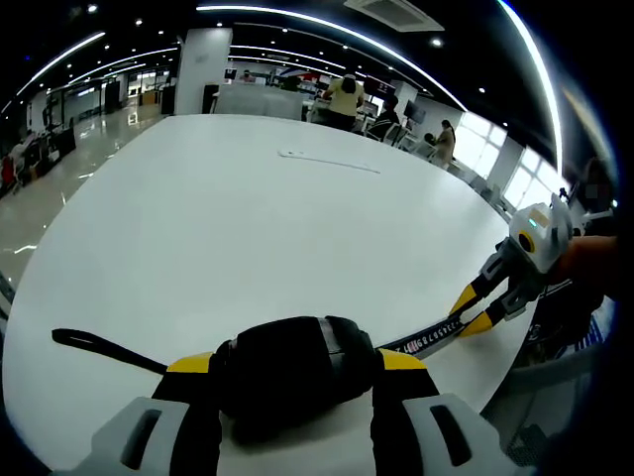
checking depth order, the tape measure at pixel x=286, y=382 or point x=169, y=355 nearer the camera?
Answer:
The tape measure at pixel x=286, y=382
Is point x=196, y=98 more distant from the camera than 200 cm?
Answer:
Yes
Depth check: which is nearer the camera, point x=403, y=156 or point x=277, y=262?
Answer:
Point x=277, y=262
What is the direct line distance between the tape measure at pixel x=286, y=382 and point x=403, y=156?
Answer:
~123.1 cm
Is the separation between point x=471, y=349 and the camera under 10 cm?
Answer:
No
